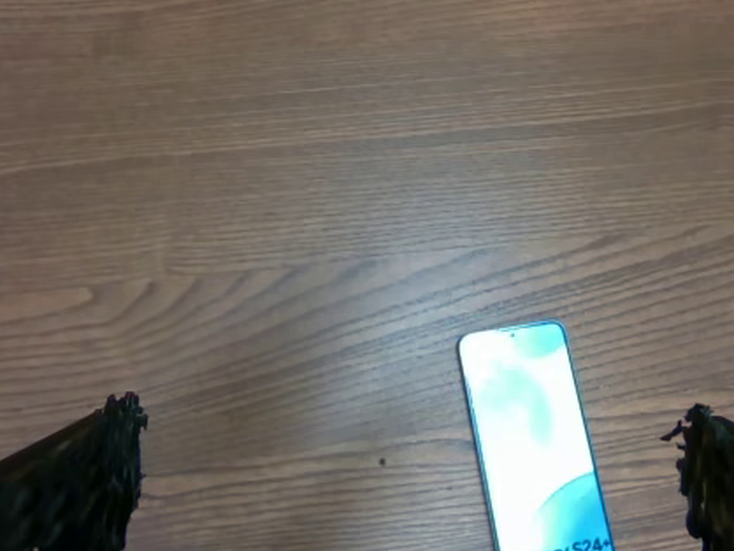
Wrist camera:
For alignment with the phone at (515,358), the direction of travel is right.
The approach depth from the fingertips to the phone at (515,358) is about 23.9 cm.
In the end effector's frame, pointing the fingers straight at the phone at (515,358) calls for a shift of 6.6 cm right and 17.0 cm down.
